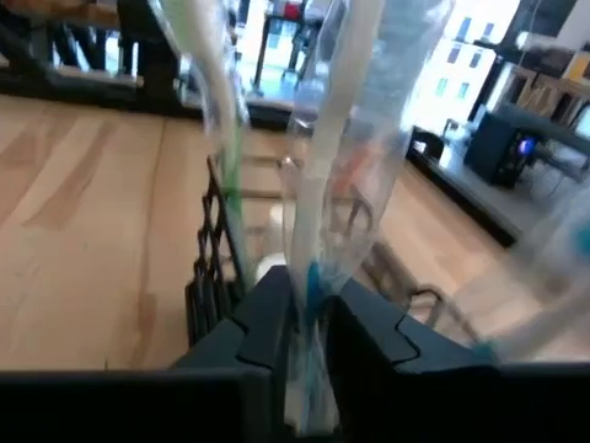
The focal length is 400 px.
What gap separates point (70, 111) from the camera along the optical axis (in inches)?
18.52

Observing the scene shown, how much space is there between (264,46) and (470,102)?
1.991 metres

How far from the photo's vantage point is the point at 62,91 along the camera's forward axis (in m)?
0.480

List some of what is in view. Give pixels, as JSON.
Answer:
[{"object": "wrapped toothbrush", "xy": [314, 185]}]

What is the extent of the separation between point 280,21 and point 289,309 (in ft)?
13.322

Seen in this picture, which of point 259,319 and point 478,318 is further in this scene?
point 478,318

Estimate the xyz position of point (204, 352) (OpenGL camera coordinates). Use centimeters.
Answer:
(-1.4, -2.0, -6.2)

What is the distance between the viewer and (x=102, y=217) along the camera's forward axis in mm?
307

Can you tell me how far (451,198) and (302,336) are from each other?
453 mm

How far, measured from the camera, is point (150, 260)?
10.95 inches

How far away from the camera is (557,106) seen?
10.594 ft

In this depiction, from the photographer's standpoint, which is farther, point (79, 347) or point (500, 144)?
point (500, 144)

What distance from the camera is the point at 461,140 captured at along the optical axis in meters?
3.764

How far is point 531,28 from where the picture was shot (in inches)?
138.60

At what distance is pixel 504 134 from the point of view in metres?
3.024

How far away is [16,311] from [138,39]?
38.1 cm

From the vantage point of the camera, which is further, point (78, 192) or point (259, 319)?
point (78, 192)

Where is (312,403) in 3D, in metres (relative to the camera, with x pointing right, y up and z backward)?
(0.004, -0.043, -0.095)
